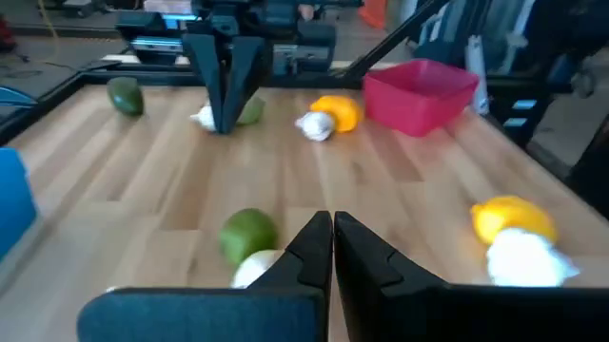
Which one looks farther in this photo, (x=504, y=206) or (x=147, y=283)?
(x=504, y=206)

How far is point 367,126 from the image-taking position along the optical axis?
49.7cm

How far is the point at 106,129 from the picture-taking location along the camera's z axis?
17.62 inches

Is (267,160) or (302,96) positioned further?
(302,96)

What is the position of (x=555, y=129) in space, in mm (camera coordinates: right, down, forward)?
(1937, -343, 2374)

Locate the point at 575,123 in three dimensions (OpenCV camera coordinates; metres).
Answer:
(2.000, -0.377, 2.268)

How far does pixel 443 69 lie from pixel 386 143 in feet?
0.737

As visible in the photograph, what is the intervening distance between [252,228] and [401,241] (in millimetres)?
148

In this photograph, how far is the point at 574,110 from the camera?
227.6cm

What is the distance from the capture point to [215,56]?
24.7cm

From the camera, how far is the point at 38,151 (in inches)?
15.52

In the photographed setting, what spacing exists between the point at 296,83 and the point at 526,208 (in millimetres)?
448

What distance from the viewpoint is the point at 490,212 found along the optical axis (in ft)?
0.966

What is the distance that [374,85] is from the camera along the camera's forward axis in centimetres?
48.1

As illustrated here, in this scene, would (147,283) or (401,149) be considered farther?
(401,149)

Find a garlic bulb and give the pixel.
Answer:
[254, 269]

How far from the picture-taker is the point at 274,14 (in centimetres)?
25.0

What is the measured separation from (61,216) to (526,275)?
1.395ft
